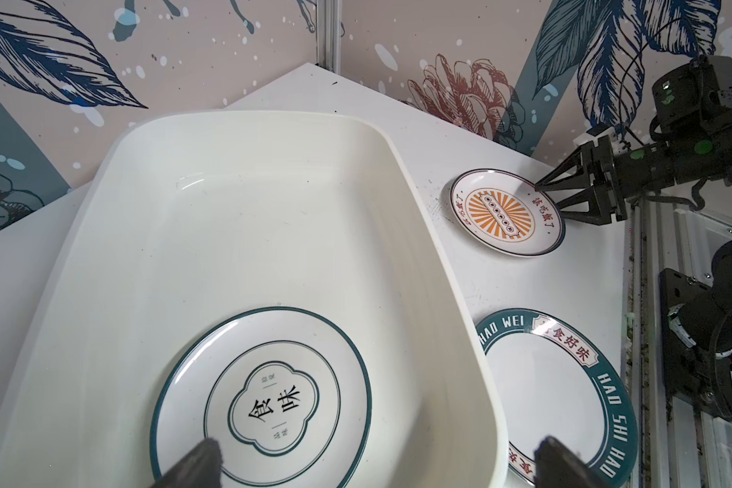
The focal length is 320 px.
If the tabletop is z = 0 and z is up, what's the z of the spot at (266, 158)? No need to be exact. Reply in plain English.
Its height is 3 centimetres.
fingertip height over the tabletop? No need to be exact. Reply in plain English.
The tips are 22 centimetres up.
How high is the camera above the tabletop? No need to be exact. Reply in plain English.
It's 33 centimetres up.
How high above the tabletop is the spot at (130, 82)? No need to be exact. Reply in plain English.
It's 8 centimetres up.
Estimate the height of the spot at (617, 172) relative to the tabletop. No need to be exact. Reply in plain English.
Its height is 11 centimetres.
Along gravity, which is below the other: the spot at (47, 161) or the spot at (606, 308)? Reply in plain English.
It's the spot at (606, 308).
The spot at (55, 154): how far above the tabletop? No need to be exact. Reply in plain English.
Its height is 4 centimetres.
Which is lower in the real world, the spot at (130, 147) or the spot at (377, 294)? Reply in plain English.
It's the spot at (377, 294).
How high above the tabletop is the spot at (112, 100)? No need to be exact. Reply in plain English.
Its height is 7 centimetres.
